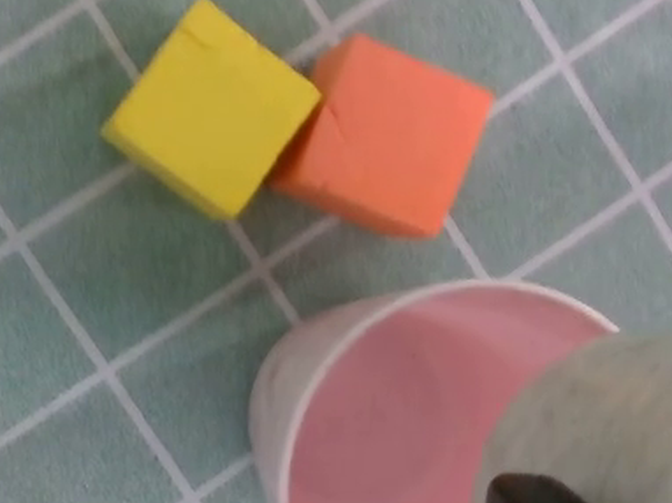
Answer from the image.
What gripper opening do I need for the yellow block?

I'd put it at 1.4in.

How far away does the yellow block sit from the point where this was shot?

I'd estimate 9.8in.

